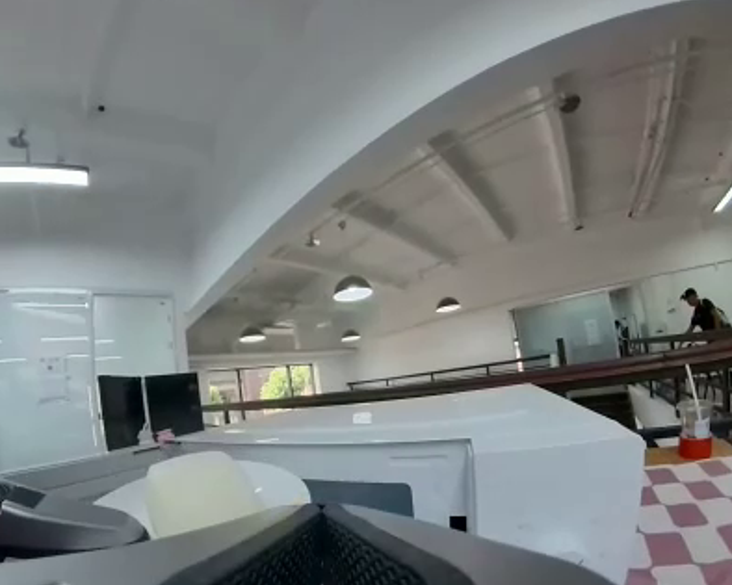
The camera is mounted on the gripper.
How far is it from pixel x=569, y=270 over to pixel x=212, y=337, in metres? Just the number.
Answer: 6.17
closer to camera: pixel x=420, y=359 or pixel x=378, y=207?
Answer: pixel x=378, y=207
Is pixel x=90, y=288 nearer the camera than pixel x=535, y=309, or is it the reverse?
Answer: pixel x=90, y=288
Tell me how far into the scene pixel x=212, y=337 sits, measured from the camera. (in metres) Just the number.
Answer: 4.32
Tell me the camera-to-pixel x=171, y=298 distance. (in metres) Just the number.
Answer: 2.95
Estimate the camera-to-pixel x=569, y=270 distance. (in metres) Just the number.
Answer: 4.46
